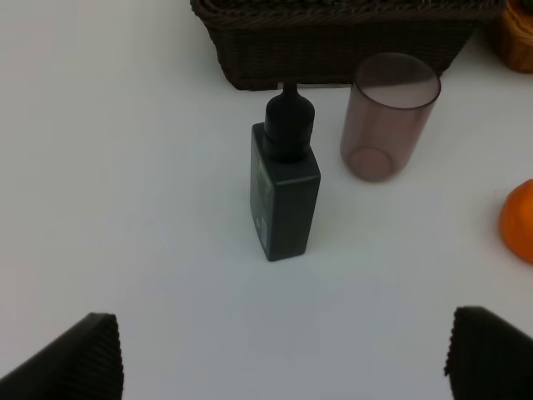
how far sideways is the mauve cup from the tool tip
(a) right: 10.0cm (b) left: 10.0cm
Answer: (a)
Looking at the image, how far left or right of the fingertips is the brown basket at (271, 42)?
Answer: Left: 0.1cm.
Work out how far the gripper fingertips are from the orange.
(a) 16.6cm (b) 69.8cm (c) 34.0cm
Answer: (c)
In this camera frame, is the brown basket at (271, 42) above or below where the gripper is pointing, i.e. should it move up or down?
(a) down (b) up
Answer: (b)
